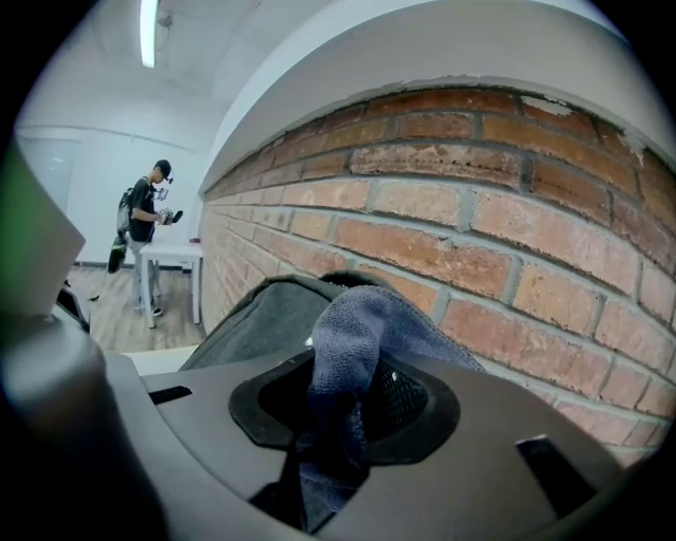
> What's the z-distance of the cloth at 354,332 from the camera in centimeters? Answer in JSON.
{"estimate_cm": 8.3}
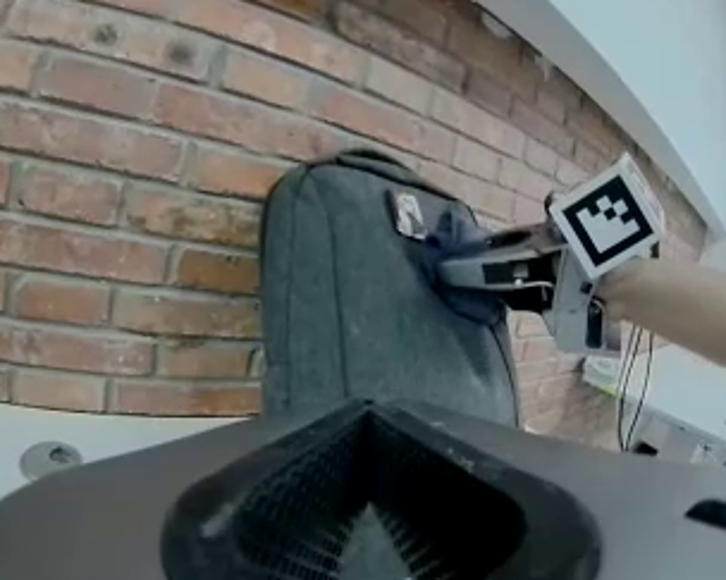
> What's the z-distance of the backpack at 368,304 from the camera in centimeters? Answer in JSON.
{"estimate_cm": 30.3}
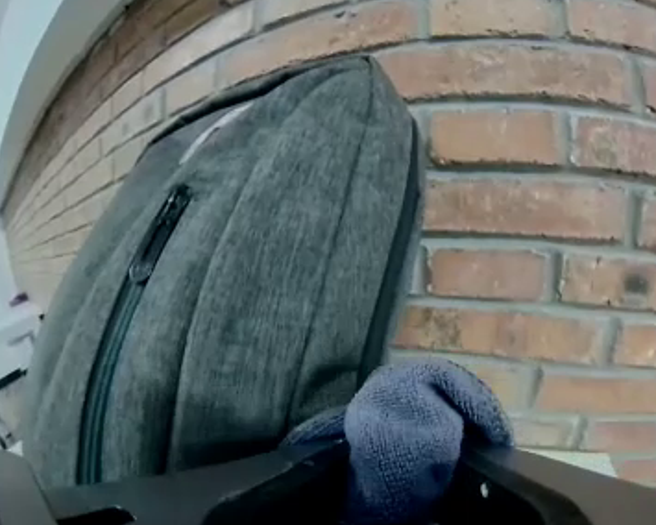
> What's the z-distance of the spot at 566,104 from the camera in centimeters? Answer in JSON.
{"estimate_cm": 15.8}
